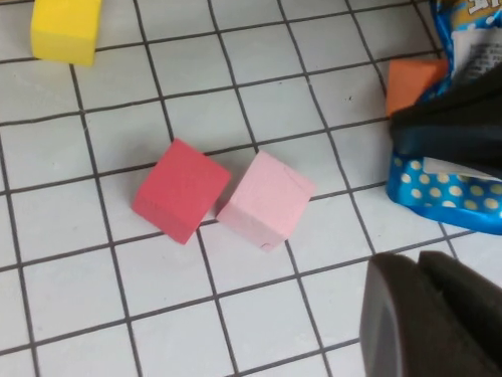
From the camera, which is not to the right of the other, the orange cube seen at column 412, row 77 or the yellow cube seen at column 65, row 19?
the yellow cube
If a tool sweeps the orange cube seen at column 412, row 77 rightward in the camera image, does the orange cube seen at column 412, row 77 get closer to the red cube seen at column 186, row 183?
no
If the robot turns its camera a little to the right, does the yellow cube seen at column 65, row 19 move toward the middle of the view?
no
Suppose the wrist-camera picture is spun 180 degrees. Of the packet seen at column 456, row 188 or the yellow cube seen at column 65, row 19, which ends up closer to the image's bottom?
the yellow cube
